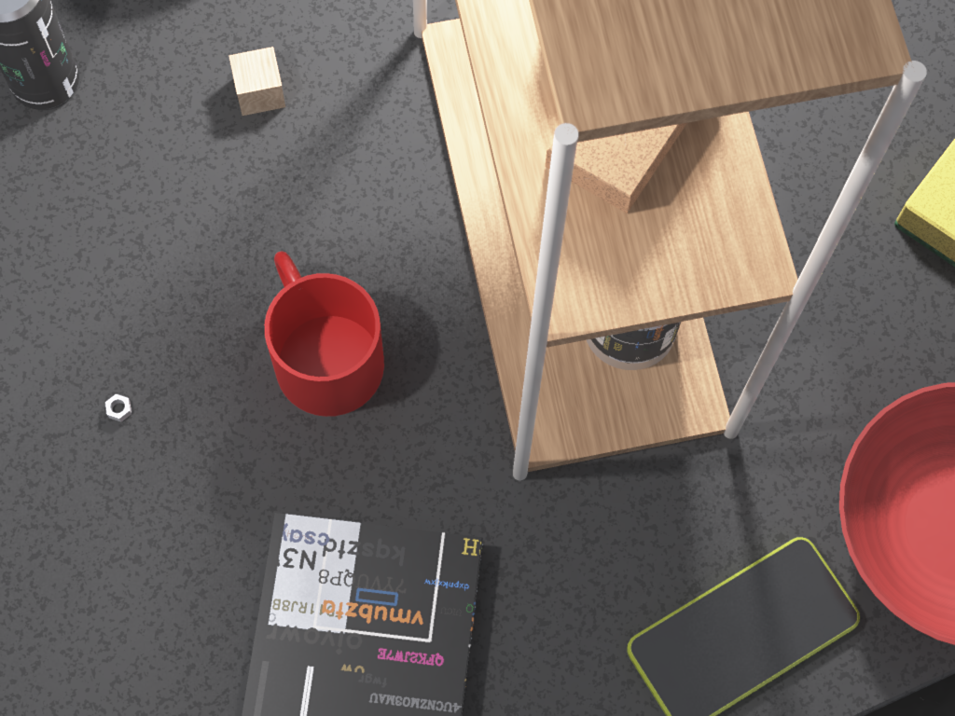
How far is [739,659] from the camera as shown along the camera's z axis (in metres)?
1.162

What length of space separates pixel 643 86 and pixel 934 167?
587 millimetres

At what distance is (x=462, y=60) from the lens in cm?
131.3

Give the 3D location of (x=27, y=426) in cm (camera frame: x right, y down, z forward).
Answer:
(-31.9, 4.9, 121.9)

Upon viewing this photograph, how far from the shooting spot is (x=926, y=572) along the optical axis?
118.8 cm

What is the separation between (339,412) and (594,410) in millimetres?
181

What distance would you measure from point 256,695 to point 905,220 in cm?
57.8

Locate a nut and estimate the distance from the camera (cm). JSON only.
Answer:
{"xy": [115, 401], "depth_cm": 122.0}

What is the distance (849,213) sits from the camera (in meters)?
0.865

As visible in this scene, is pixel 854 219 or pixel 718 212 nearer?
pixel 718 212

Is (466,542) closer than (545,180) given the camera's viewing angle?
No

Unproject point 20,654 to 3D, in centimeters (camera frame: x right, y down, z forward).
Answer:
(-31.0, 20.1, 116.4)

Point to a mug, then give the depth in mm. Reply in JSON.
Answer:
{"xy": [324, 341], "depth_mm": 1240}

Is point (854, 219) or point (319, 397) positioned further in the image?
point (854, 219)

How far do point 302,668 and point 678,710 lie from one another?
0.828 ft

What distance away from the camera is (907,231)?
1275mm

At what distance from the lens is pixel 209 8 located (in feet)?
4.387

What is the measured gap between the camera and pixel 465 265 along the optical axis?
126.6 centimetres

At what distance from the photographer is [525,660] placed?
3.830ft
